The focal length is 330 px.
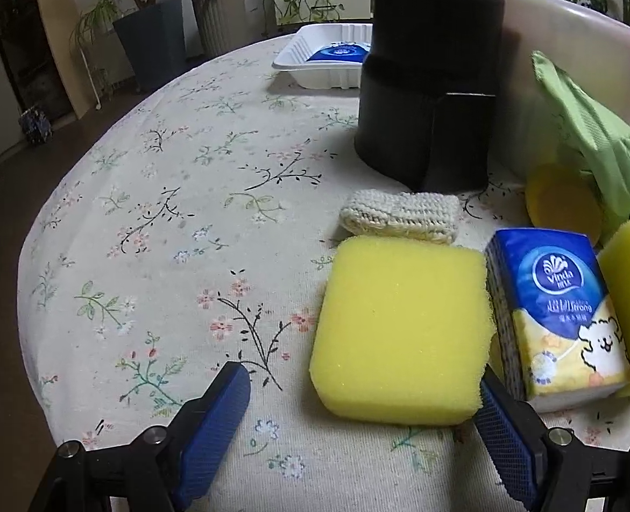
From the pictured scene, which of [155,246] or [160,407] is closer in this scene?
[160,407]

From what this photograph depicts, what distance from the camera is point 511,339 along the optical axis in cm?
10.2

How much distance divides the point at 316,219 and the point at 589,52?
177 mm

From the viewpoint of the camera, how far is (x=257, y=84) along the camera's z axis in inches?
11.70

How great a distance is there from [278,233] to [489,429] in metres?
0.127

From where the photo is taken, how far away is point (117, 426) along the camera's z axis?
0.355 ft

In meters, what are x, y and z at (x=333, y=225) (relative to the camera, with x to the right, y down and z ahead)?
(0.009, -0.015, 0.165)

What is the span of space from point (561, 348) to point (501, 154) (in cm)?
14.2

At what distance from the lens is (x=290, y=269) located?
0.150 metres

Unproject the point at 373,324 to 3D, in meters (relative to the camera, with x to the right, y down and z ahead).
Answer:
(0.019, 0.022, 0.103)

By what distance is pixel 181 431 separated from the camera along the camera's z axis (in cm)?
7.4

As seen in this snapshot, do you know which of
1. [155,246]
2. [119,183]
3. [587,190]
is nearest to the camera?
[587,190]

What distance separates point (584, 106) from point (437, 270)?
0.112 m

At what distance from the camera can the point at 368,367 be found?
9.5cm

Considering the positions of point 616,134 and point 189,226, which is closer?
point 616,134

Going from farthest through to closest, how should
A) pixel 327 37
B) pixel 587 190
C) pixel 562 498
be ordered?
pixel 327 37
pixel 587 190
pixel 562 498

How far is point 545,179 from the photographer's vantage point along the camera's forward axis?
0.140 metres

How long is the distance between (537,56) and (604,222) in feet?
0.295

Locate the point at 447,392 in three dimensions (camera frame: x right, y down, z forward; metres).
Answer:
(0.039, 0.041, 0.088)

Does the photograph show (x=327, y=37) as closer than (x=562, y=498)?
No

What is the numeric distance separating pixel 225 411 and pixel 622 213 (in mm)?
186

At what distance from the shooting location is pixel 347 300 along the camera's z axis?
0.360ft

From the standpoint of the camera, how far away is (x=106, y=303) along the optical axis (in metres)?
0.148
